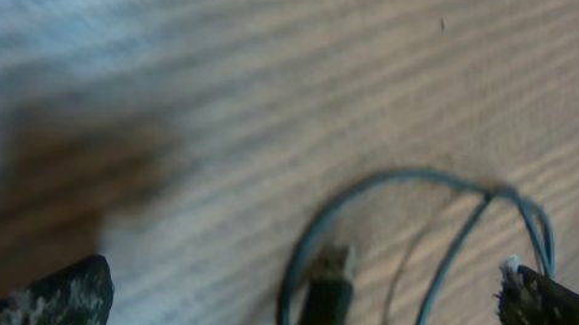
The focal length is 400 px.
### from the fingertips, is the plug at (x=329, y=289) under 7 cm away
yes

